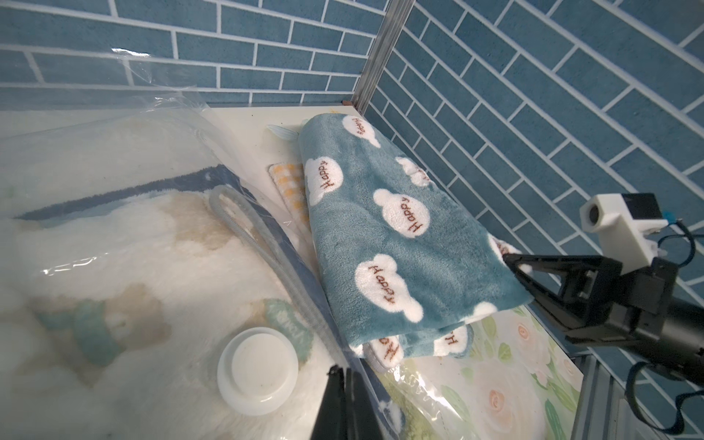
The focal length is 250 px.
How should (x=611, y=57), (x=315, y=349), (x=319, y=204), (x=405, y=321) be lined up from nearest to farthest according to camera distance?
(x=315, y=349) < (x=405, y=321) < (x=319, y=204) < (x=611, y=57)

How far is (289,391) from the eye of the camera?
16.9 cm

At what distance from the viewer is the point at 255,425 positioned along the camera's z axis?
0.506 ft

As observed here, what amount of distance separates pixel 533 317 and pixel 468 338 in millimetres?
221

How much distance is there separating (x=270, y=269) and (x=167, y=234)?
0.082m

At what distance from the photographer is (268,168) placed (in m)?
0.389

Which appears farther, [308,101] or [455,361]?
[308,101]

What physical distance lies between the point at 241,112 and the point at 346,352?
16.04 inches

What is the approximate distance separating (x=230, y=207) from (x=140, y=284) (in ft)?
0.325

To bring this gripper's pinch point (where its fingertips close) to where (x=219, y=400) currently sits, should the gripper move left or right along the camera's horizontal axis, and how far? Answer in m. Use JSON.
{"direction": "left", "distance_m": 0.078}

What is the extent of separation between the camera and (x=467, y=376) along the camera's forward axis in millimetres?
340

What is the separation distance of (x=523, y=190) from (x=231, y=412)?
54.0 centimetres

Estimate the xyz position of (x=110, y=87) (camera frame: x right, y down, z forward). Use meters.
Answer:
(-0.316, -0.187, 0.332)

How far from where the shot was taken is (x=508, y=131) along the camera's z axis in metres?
0.448

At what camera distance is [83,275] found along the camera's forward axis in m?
0.152

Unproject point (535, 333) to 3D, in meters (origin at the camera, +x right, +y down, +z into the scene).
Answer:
(0.343, 0.166, 0.441)

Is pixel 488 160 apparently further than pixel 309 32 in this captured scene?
Yes

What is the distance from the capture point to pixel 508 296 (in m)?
0.243

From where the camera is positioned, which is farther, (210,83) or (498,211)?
(498,211)

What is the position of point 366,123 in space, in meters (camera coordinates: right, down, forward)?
(0.032, -0.159, 0.377)

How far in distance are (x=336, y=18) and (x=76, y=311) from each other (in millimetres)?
530

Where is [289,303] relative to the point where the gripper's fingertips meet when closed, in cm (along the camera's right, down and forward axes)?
(-4.8, 0.5, 11.9)

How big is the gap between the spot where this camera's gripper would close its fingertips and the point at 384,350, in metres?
0.160

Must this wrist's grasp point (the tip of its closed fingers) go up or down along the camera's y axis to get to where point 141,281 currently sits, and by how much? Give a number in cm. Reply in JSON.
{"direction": "up", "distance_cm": 2.1}

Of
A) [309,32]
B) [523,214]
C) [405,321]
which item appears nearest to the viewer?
[405,321]

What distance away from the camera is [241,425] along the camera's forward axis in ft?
0.496

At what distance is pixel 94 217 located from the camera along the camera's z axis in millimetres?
176
